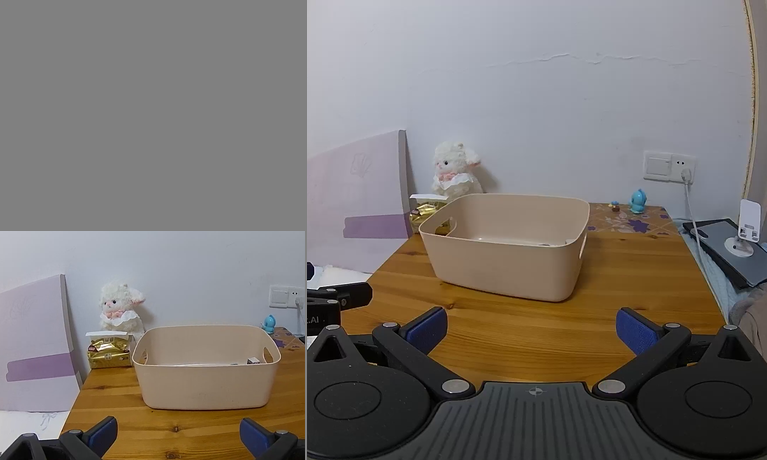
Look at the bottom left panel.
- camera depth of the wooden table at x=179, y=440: 0.379 m
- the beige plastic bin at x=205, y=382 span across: 0.265 m
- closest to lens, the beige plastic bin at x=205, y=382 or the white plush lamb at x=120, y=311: The beige plastic bin
